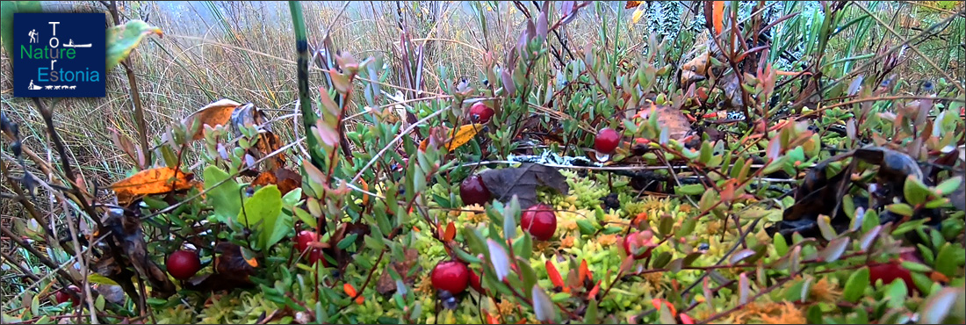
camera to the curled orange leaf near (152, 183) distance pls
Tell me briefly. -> Roughly 238 mm.
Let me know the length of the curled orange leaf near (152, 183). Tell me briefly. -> Somewhere around 32 mm.
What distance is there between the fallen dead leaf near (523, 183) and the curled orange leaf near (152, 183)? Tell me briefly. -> Roughly 146 mm.
